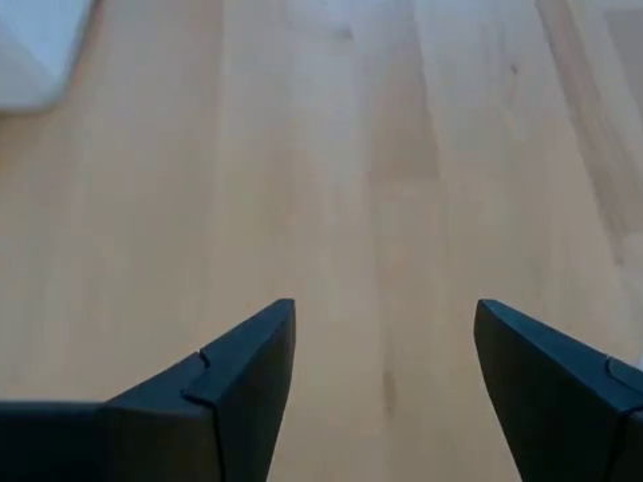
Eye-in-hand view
**Judge whether the spot at pixel [312, 54] lies more than 60 cm away from the camera.**
No

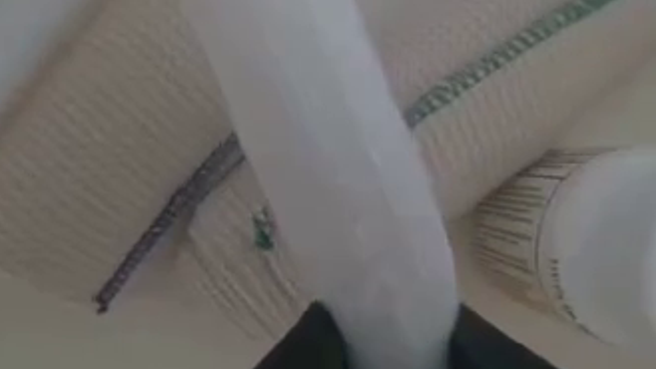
**Judge whether the spot at pixel [353, 358] lies more than 20 cm away from the camera.**
No

